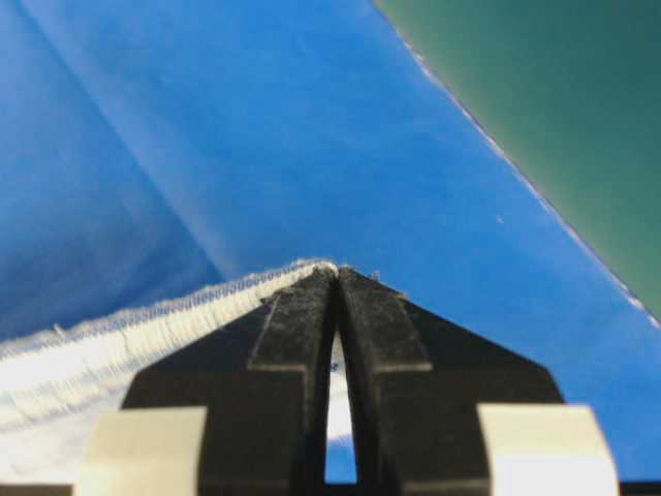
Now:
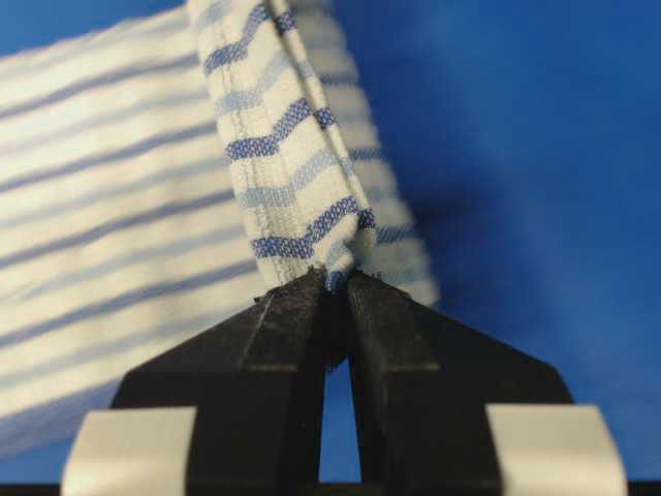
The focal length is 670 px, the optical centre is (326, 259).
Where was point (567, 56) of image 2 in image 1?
[228, 156]
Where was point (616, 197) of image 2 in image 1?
[275, 235]
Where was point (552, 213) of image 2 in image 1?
[237, 255]
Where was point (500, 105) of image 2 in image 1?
[191, 197]
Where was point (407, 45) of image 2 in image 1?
[123, 174]
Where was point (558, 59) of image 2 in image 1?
[222, 160]
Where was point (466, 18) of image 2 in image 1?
[158, 148]
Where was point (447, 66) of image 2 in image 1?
[152, 181]
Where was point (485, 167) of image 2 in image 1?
[190, 238]
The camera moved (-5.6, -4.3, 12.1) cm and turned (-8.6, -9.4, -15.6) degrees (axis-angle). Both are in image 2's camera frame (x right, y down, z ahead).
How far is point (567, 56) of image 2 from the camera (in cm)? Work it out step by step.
Match in image 1: (228, 156)
Lens distortion: small
Without the rotation = (228, 156) rotated by (8.6, 9.4, 15.6) degrees = (382, 43)
Shift in x = 382 - 567 = -185 px
Pixels from centre = 382 - 326 = 56 px
Depth = (focal length * move right - pixels from centre * move ahead) / shift = (670 * (-5.6) - 56 * 12.1) / (-185) = (-3752 - 677.6) / (-185) = -4429.6 / (-185) = 23.9 cm
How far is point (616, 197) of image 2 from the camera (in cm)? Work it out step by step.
Match in image 1: (275, 235)
Lens distortion: small
Without the rotation = (275, 235) rotated by (8.6, 9.4, 15.6) degrees = (406, 136)
Shift in x = 406 - 616 = -210 px
Pixels from centre = 406 - 326 = 80 px
Depth = (focal length * move right - pixels from centre * move ahead) / shift = (670 * (-5.6) - 80 * 12.1) / (-210) = (-3752 - 968) / (-210) = -4720 / (-210) = 22.5 cm
